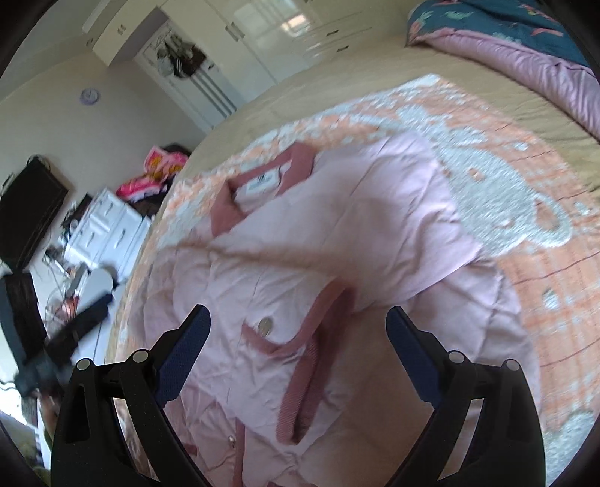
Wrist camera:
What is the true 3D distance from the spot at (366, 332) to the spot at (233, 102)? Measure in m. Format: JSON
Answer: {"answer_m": 3.289}
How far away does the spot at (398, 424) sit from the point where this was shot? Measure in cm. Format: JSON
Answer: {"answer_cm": 11.7}
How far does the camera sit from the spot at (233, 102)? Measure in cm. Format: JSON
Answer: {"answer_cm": 259.1}
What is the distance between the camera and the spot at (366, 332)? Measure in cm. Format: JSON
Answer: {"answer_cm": 17.8}
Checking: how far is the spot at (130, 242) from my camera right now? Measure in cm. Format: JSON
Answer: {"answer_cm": 132.8}
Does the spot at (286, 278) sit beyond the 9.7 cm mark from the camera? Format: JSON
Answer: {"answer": true}
